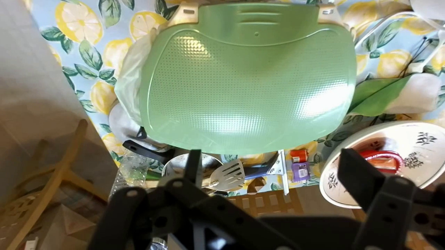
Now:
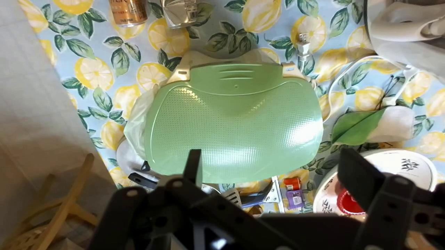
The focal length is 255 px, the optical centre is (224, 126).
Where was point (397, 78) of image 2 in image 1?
[429, 40]
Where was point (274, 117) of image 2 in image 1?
[303, 76]
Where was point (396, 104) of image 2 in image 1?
[423, 71]
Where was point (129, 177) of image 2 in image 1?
[124, 144]
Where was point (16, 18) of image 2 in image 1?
out of view
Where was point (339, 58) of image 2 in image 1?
[367, 13]
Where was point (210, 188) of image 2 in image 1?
[212, 158]
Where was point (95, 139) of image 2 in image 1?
[84, 101]
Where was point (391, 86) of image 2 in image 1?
[421, 50]
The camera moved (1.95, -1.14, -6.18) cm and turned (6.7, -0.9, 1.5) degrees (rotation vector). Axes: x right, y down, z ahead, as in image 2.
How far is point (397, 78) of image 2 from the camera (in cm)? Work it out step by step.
In image 1: (429, 40)
Lens distortion: small
Corrected for the turn = (429, 40) rotated by (-6.7, 0.9, -1.5) degrees = (427, 66)
Disparity in x = 427 - 397 = 30 px
Pixels from centre = 427 - 224 = 203 px
Depth = (focal length * move right - pixels from centre * move ahead) / disparity = (255 * 1.95 - 203 * (-6.18)) / 30 = (497.25 - (-1254.54)) / 30 = 1751.79 / 30 = 58.4 cm
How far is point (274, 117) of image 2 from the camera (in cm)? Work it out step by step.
In image 1: (303, 76)
Lens distortion: small
Corrected for the turn = (303, 76) rotated by (-6.7, 0.9, -1.5) degrees = (305, 104)
Disparity in x = 305 - 274 = 31 px
Pixels from centre = 305 - 224 = 81 px
Depth = (focal length * move right - pixels from centre * move ahead) / disparity = (255 * 1.95 - 81 * (-6.18)) / 31 = (497.25 - (-500.58)) / 31 = 997.83 / 31 = 32.2 cm
